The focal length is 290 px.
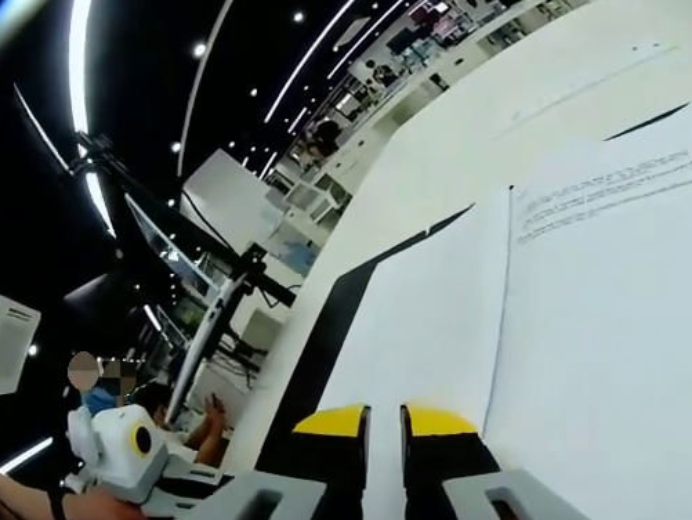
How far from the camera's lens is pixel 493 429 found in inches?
3.98

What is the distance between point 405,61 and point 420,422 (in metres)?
5.77

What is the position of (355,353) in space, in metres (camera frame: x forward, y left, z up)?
(0.257, -0.008, -0.085)

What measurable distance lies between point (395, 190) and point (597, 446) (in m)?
0.47

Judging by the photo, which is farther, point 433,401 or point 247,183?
point 247,183

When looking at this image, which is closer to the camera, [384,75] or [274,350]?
[274,350]

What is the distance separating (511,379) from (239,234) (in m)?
4.40

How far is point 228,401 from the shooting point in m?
1.37

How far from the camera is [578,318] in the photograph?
0.321 ft

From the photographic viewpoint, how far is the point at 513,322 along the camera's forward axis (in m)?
0.13

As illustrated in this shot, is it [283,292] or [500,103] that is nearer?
[500,103]

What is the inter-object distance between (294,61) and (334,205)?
10.880 feet

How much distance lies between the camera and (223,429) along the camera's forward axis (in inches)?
48.51

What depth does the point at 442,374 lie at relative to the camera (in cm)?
15.2

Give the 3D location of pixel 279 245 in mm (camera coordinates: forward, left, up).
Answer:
(4227, 976, 219)

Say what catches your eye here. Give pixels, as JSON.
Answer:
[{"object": "printed page", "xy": [642, 288]}]

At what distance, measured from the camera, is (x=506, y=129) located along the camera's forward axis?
291 mm

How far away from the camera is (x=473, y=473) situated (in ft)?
0.18
